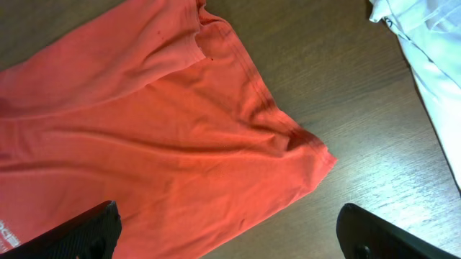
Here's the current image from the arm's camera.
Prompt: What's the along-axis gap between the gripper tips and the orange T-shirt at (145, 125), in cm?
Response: 24.7 cm

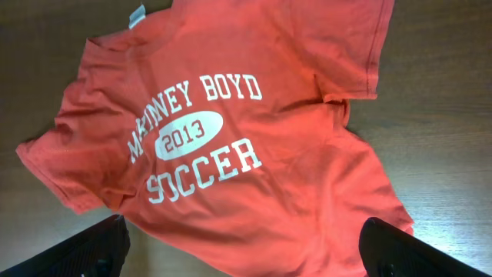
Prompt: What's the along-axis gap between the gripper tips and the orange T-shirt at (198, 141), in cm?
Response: 30.7 cm

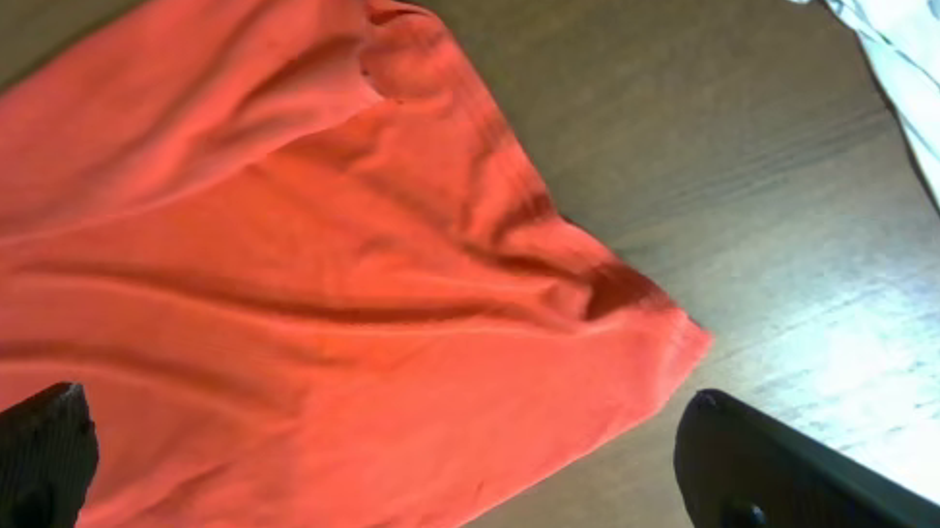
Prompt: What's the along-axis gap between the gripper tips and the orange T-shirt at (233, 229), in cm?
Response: 27.6 cm

